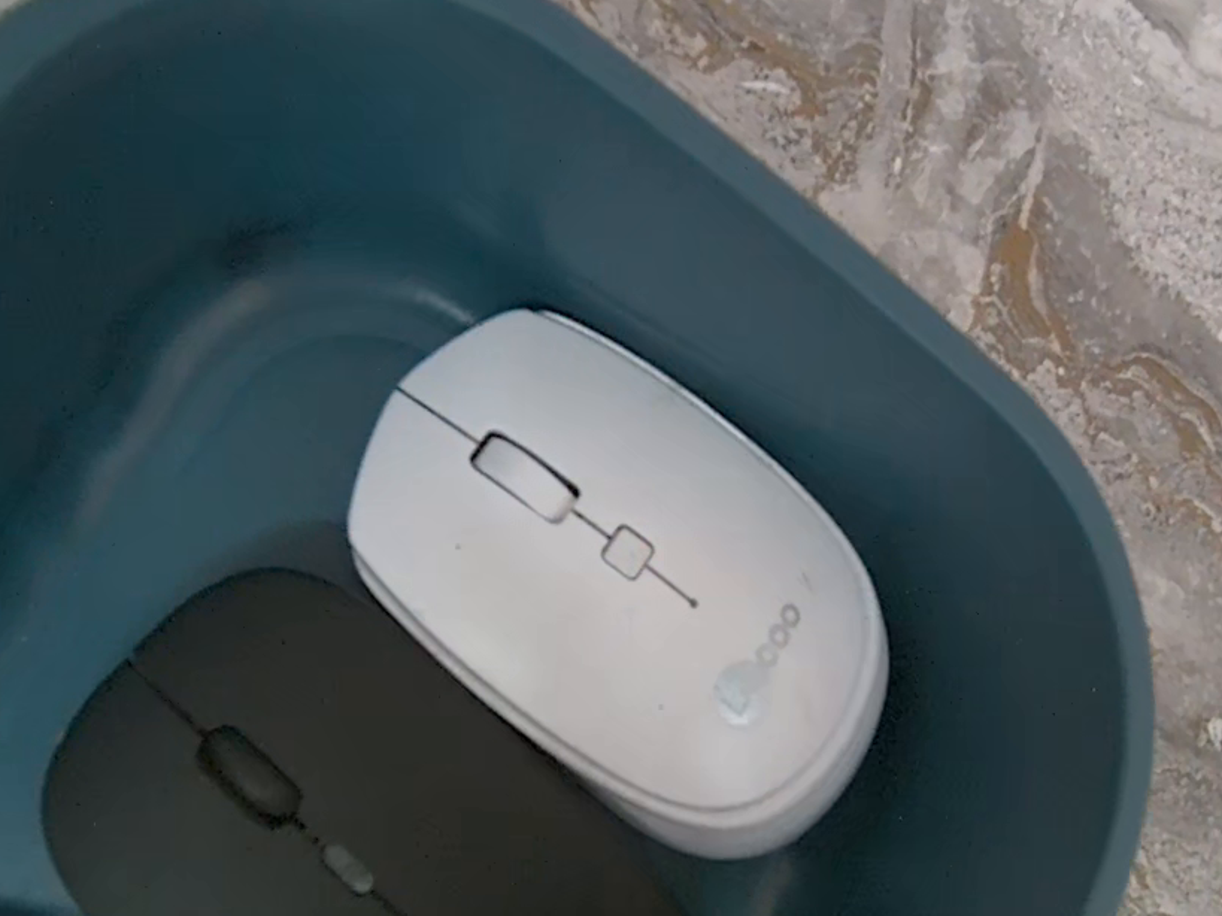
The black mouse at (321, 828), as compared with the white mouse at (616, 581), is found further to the left in the image.
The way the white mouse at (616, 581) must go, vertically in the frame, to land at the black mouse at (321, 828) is down.
